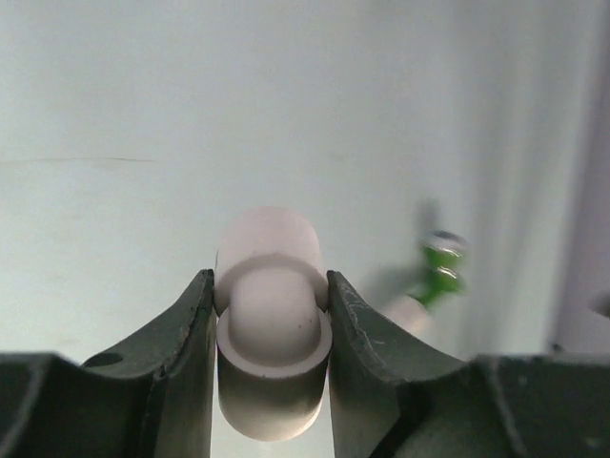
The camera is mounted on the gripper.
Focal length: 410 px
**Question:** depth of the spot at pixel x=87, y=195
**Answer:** 22.3cm

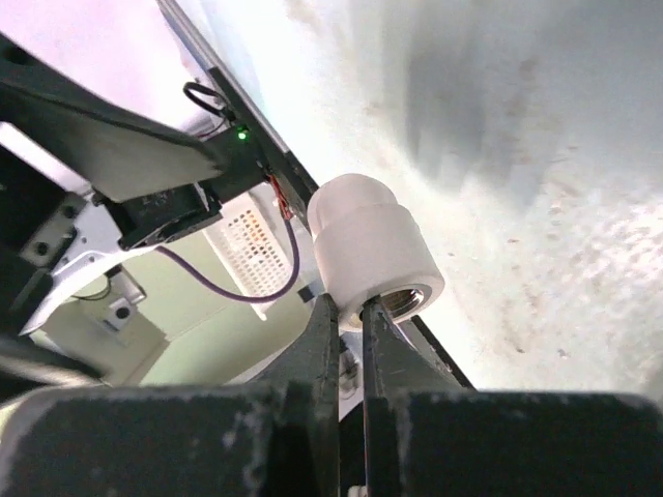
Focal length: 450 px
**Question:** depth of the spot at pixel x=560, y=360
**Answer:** 16.0cm

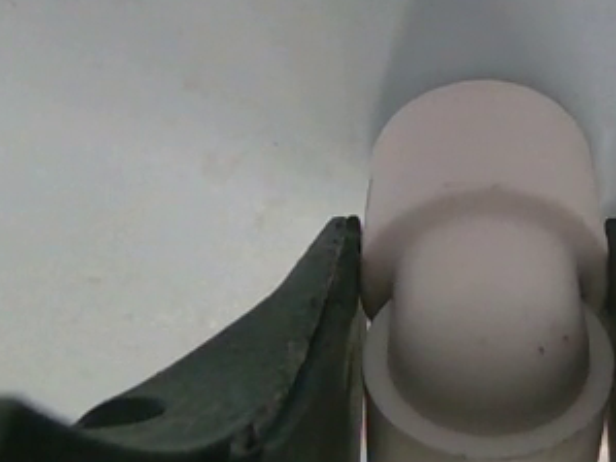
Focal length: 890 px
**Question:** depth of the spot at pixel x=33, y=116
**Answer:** 16.8cm

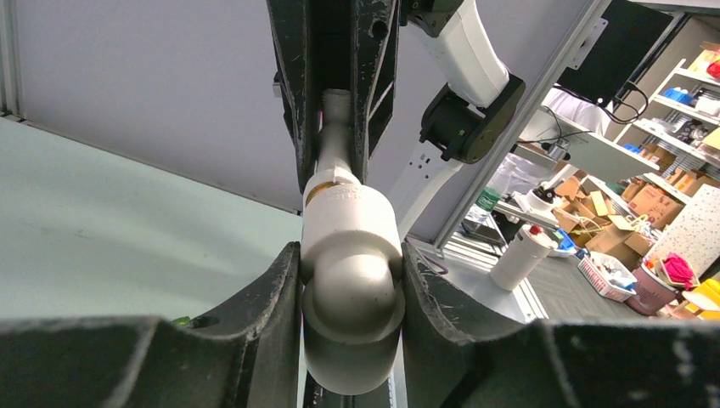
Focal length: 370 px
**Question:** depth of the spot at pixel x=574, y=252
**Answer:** 355.9cm

